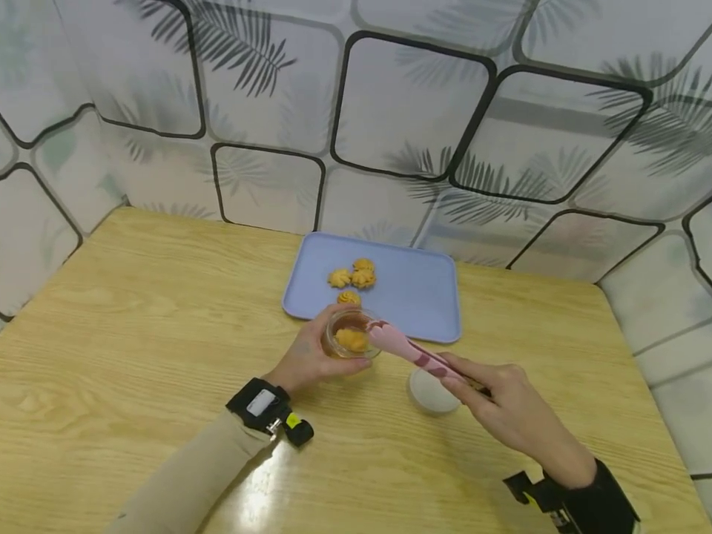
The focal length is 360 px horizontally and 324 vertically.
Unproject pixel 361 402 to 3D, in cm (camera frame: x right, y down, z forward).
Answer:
(0.7, 21.3, 50.5)

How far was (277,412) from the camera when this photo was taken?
16.64 inches

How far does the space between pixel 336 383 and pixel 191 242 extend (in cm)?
39.8

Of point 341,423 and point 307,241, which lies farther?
point 307,241

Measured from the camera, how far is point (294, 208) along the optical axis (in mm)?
659

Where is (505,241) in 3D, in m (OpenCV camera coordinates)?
(0.275, -0.052, 0.671)

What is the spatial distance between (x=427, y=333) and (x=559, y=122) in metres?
0.389

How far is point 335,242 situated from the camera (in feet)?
2.314

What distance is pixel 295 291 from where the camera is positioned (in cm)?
60.1

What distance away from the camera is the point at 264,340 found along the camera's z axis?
0.548 m

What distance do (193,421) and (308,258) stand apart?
33.9 centimetres

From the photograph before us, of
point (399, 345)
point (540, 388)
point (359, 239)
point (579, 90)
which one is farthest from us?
point (359, 239)

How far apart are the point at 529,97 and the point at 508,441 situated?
0.447 meters

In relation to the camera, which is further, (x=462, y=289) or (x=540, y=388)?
(x=462, y=289)

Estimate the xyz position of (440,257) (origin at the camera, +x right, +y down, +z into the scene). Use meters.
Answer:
(0.167, -0.020, 0.714)

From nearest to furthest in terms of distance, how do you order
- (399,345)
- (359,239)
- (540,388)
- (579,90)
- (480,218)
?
(399,345)
(579,90)
(540,388)
(480,218)
(359,239)

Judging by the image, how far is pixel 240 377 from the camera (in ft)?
1.652

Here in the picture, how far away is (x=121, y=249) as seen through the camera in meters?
0.618

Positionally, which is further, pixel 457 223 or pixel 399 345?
pixel 457 223

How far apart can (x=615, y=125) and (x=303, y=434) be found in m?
0.598

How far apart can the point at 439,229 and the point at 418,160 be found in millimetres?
163

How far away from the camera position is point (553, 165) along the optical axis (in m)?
0.536

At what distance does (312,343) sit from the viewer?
17.70 inches
